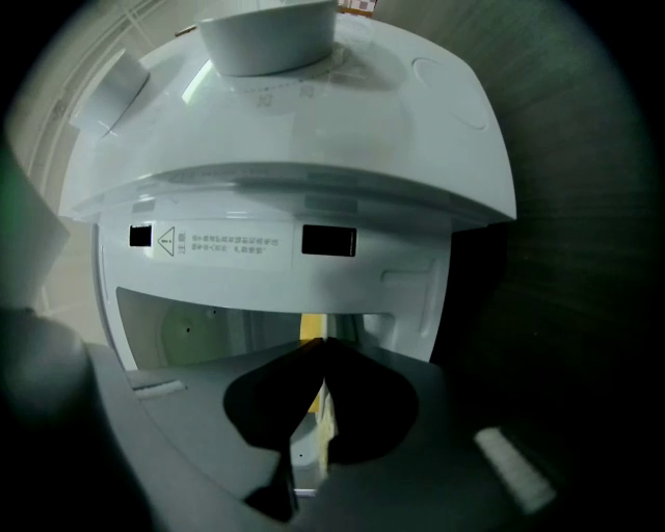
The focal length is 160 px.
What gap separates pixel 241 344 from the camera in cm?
26.3
